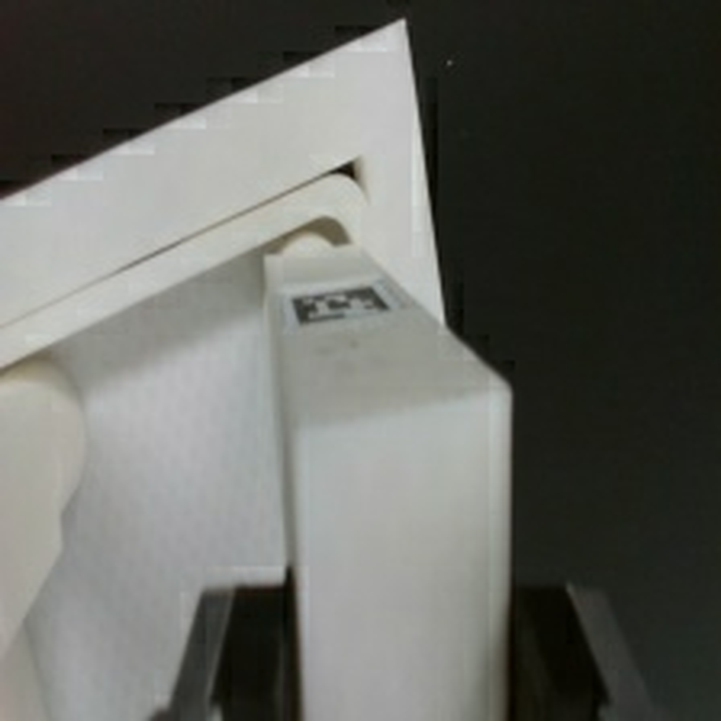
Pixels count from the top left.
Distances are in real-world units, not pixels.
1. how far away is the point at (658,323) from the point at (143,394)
roughly 22 centimetres
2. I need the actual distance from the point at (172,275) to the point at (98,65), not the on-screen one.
About 5 centimetres.
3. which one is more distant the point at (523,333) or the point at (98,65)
Looks like the point at (523,333).
